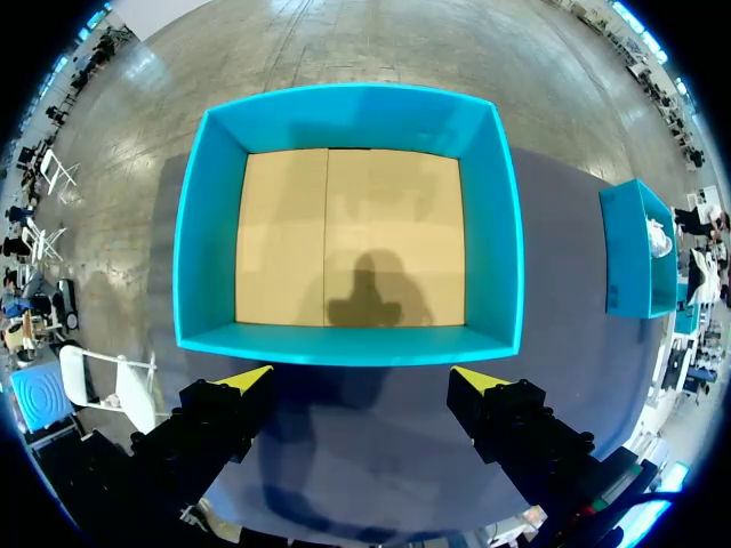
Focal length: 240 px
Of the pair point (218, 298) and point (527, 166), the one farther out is point (527, 166).
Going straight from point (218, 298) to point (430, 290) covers 11.9 inches.
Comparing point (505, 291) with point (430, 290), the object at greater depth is point (430, 290).
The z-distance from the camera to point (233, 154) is 11.7 inches.
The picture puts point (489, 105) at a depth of 8.1 inches.
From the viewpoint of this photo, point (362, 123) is 11.0 inches away.
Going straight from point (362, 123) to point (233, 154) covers 7.9 inches.
